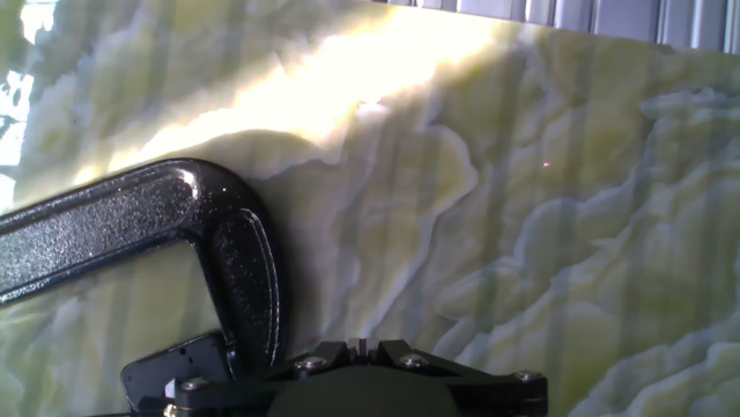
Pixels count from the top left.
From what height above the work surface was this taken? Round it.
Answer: 0.29 metres
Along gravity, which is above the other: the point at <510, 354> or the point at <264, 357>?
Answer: The point at <264, 357>
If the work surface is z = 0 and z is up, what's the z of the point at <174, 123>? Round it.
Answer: 0.00 metres
